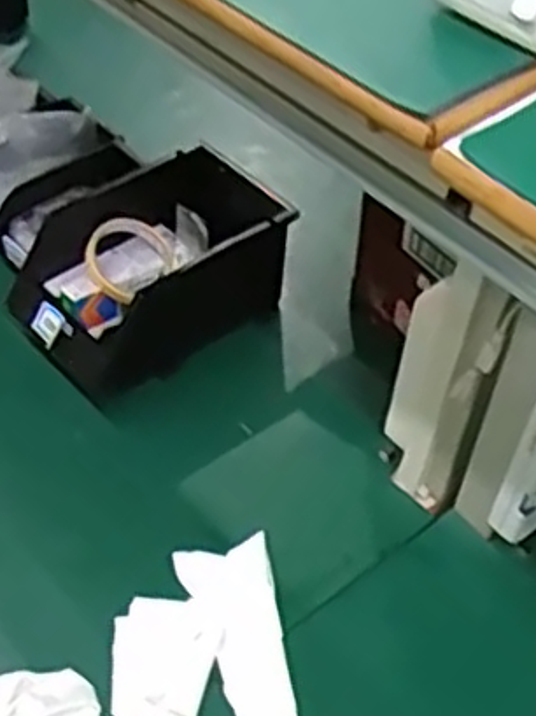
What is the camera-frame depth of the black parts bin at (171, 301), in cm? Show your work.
Edge pixels: (29, 339), (283, 202)
Real size across the view ≈ 28.6 cm
Size in the image = √((283 - 29)² + (339 - 202)²) = 289 px
Focal length ≈ 1040 px
Depth = focal length · real size / size in the image = 1040 · 28.6 / 289 = 102.9 cm
